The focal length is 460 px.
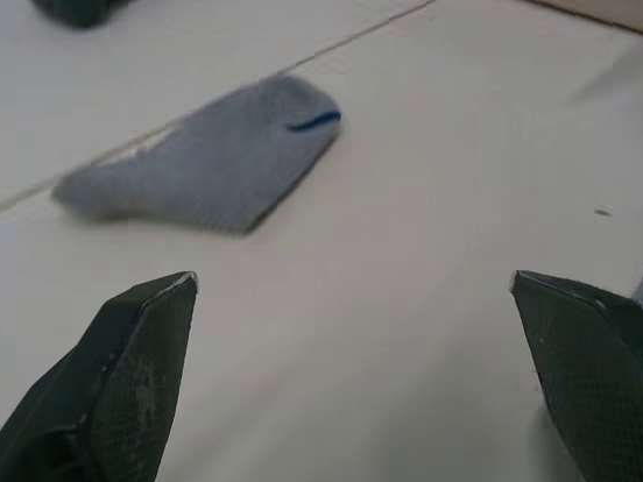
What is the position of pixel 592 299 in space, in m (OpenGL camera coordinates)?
(0.044, -0.010, -0.075)

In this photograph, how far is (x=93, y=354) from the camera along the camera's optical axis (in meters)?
0.063

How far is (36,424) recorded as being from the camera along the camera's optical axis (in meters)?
0.055

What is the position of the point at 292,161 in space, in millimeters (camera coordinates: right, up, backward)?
(-16, 45, -261)

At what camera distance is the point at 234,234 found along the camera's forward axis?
0.230 m

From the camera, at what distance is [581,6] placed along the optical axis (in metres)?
0.367

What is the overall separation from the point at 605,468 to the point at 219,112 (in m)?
0.253

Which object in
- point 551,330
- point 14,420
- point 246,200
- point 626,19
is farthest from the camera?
point 626,19

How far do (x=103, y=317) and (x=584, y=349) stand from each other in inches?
3.06

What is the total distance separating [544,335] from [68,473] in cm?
8.2

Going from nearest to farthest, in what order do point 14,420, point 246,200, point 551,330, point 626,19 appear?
point 14,420 < point 551,330 < point 246,200 < point 626,19

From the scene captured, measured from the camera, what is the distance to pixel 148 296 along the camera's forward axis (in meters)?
0.077

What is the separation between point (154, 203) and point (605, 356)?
201 millimetres

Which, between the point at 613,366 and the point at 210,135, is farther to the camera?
the point at 210,135

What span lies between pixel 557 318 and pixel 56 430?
0.081 metres

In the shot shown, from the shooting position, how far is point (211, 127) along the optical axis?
0.266 metres

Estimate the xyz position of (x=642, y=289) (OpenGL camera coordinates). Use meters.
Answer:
(0.136, -0.020, -0.195)

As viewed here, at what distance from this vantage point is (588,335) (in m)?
0.074

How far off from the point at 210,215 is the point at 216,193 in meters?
0.012

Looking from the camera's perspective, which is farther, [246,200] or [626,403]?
[246,200]

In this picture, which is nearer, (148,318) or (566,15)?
(148,318)

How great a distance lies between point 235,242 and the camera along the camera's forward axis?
225 mm

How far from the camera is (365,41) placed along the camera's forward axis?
363 mm
